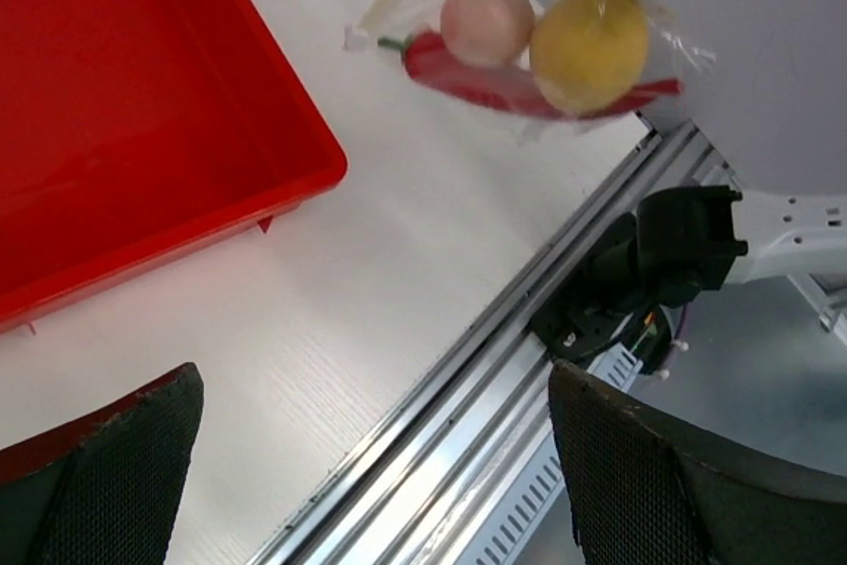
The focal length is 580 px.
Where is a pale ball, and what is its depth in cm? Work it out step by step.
Position in the image: (487, 19)
Edges: (443, 7), (531, 33)
Apparent size = √((531 - 443)² + (33 - 7)²) = 92 px
Actual size ≈ 4.9 cm
Distance from the camera = focal length · actual size / apparent size = 580 · 4.9 / 92 = 30.9 cm
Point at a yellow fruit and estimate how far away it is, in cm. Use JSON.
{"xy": [589, 43], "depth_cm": 28.5}
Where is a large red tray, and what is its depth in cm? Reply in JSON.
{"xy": [50, 126], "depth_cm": 42.0}
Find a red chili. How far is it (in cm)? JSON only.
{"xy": [494, 85], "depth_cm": 32.9}
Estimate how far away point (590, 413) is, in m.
0.123
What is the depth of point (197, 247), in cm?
41.6
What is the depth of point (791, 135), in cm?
66.1
